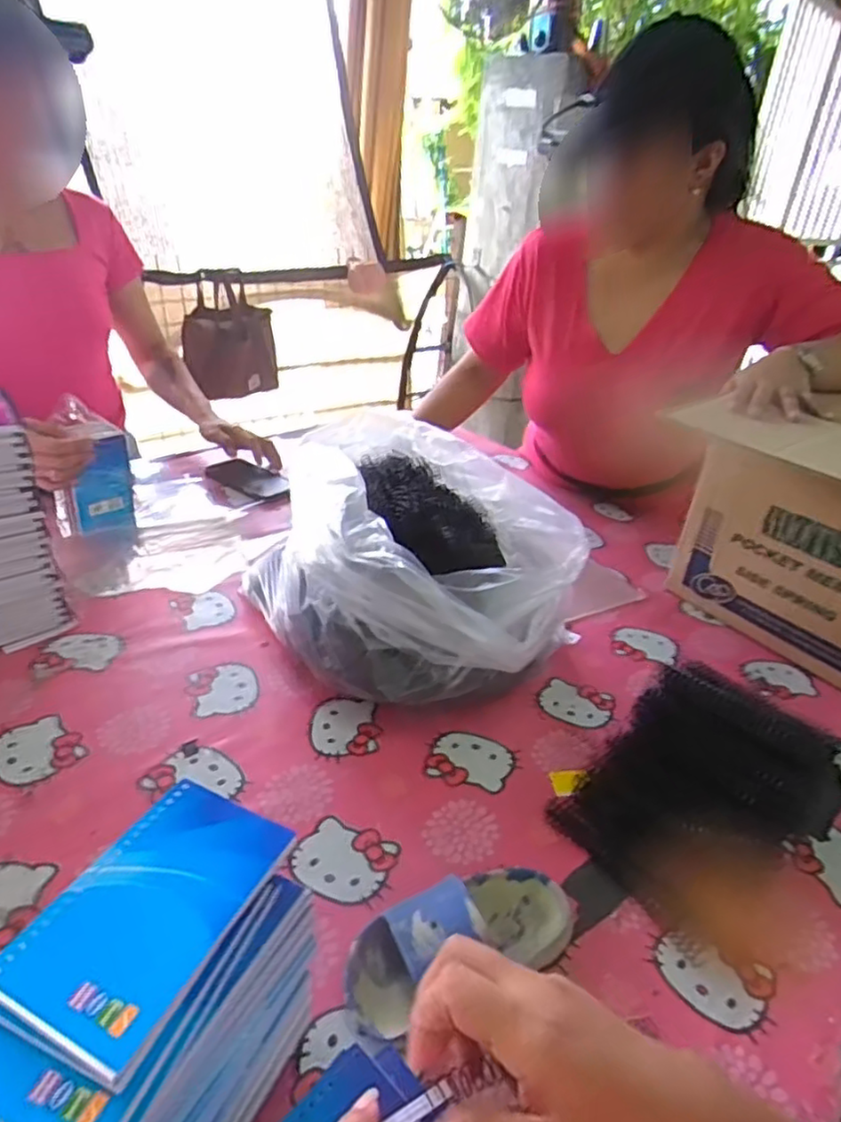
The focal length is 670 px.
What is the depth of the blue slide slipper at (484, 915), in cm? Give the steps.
Edges: (345, 1005), (566, 894)
True span parallel to the image plane ≈ 17.7 cm
Apparent span = √((566 − 345)² + (1005 − 894)²) = 247 px
Depth = focal length × true span / apparent span = 670 × 17.7 / 247 = 48.0 cm
